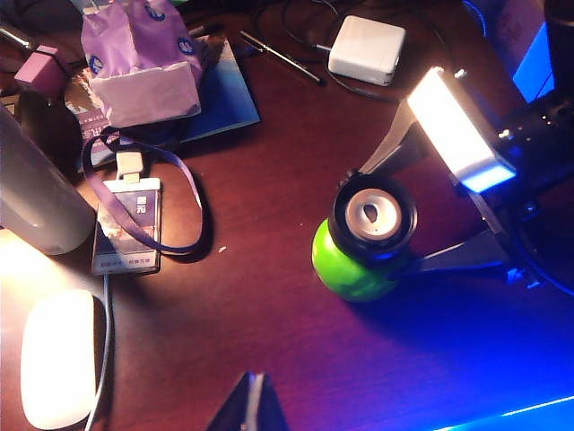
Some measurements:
Q: What's the camera depth reading for the green apple at <345, 268>? (Unit: cm)
A: 31.3
Q: Please determine how far apart the green apple at <345, 268> and the purple bag at <139, 58> are. (Unit: cm)
A: 28.1
Q: Of the white power adapter at <366, 49> and the purple bag at <139, 58>, which one is farther from the camera?
A: white power adapter
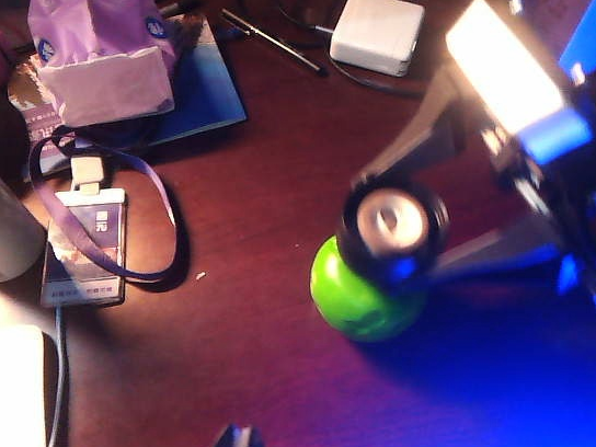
Q: What's the camera depth reading for the cap at <392, 227>? (Unit: cm)
A: 28.5
Q: Please determine how far apart the cap at <392, 227> and the spot at pixel <228, 245> are. (Unit: cm)
A: 17.1
Q: Of the spot at pixel <293, 24> and the apple at <362, 297>, which one is farther from the camera?
A: spot at pixel <293, 24>
